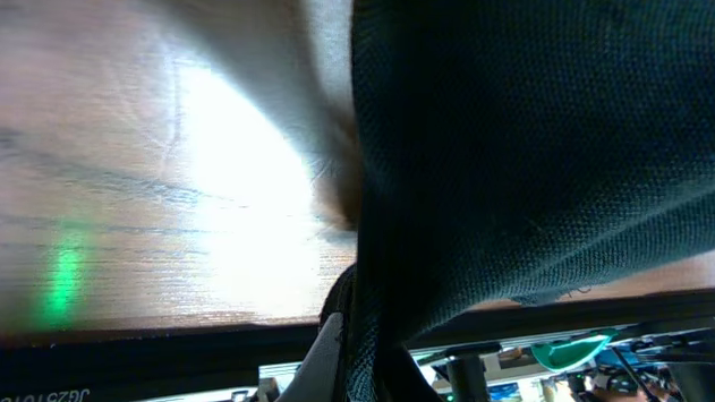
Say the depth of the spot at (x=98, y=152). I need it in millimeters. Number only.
63
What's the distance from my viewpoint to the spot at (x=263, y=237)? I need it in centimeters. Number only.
10.2
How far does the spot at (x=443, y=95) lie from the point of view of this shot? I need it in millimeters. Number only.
66
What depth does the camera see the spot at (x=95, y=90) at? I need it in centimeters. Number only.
5.2
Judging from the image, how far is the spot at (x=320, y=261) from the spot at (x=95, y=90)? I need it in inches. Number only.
3.3
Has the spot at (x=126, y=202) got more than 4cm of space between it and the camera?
yep
